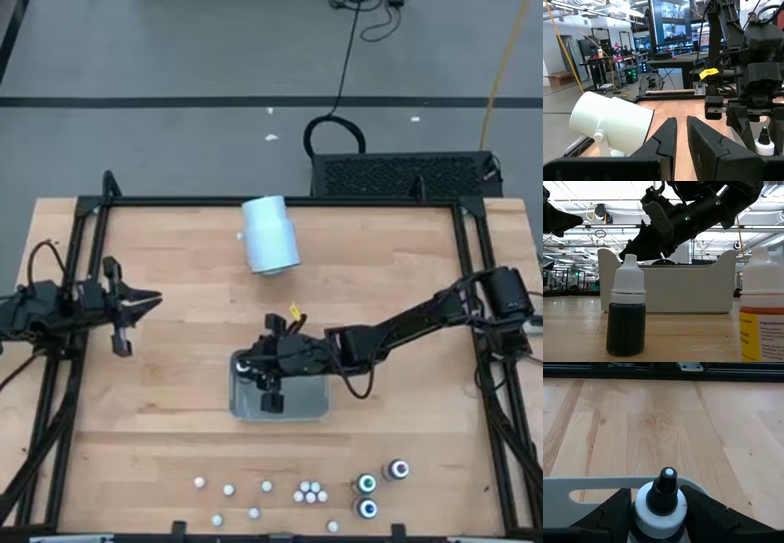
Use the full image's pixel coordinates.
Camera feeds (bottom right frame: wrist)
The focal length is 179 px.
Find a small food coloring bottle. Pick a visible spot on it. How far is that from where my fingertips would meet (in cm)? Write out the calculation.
Where the fingertips would meet: at (656, 491), depth ≈ 10.9 cm
Small food coloring bottle: at (661, 506), depth ≈ 8.4 cm
Ahead = object depth - fingertip depth = 8.4 - 10.9 = -2.5 cm
Right of the fingertips ≈ 0.0 cm
Down from the fingertips ≈ 0.2 cm
Distance = √(ahead² + right² + down²) = √((-2.5)² + 0.0² + 0.2²) = 2.5 cm
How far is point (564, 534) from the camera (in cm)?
3.6
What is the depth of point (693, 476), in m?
0.224
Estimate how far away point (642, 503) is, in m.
0.090
